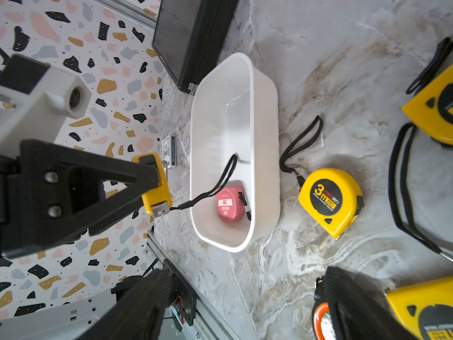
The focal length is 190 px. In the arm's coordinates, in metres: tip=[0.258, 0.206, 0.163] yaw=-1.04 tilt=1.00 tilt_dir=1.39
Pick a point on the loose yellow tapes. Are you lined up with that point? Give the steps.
Loose yellow tapes: at (329, 200)
Spot straight below the gripper: (361, 236)
Offset right in the image: about -0.017 m
Offset up in the image: about 0.033 m
Image right, in the arm's axes = (cos(yaw), sin(yaw)) = (cos(-1.04), sin(-1.04)) = (0.506, -0.862)
Image up, in the arm's axes = (-sin(yaw), cos(yaw)) = (0.862, 0.506)
Move = offset right * image right + offset up * image up = -0.017 * (0.506, -0.862) + 0.033 * (0.862, 0.506) = (0.020, 0.031) m
New position = tip + move = (0.258, 0.206) + (0.020, 0.031) = (0.278, 0.237) m
Length of the move = sqrt(0.020^2 + 0.031^2) = 0.037 m
Lined up (within 0.02 m)? 0.037 >= 0.02, so no
